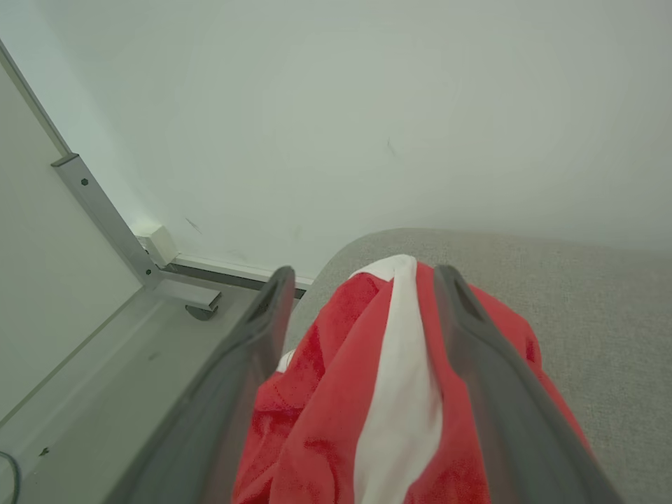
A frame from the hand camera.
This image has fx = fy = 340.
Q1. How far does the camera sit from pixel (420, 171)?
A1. about 44.7 cm

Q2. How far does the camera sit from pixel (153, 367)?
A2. about 71.3 cm

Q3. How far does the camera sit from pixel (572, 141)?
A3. about 35.5 cm

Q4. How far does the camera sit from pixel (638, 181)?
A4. about 34.8 cm

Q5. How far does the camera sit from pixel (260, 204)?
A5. about 59.3 cm

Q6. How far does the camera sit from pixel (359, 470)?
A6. about 14.2 cm

